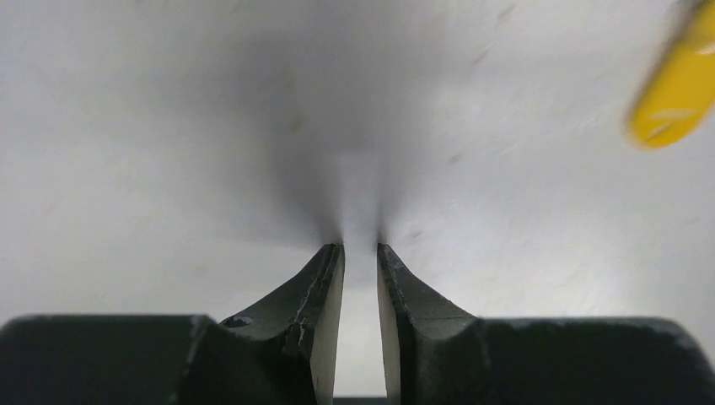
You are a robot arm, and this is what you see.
range offset the spot at pixel <508, 289> behind the spot at pixel <232, 187> (cm) = 3.4
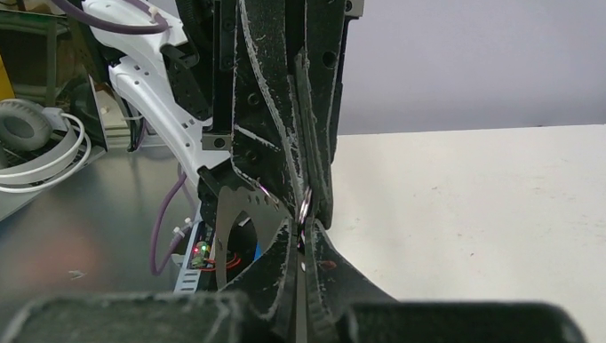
range offset the spot at pixel <14, 101> behind the spot at pixel <476, 207> (cm) = 12.6
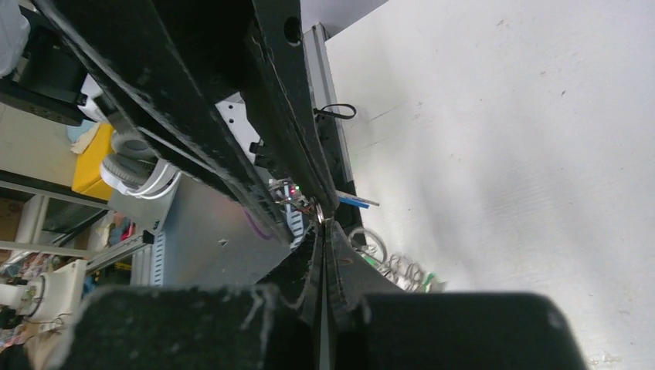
range offset the spot at pixel <464, 109> behind the spot at pixel <627, 127> (cm) = 10.0
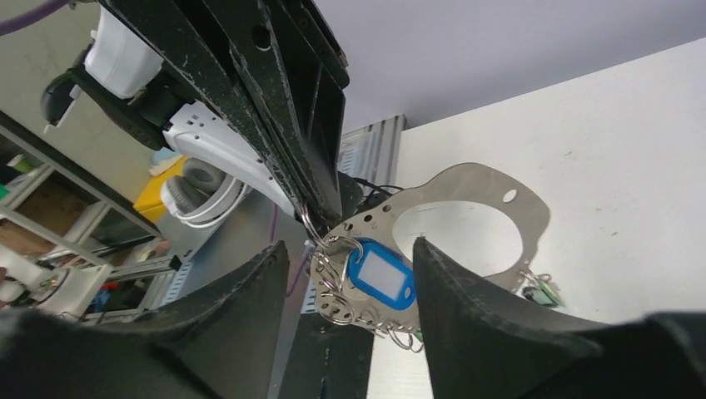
range offset the spot at pixel <432, 335> behind the spot at pixel <246, 339> (cm) = 2.3
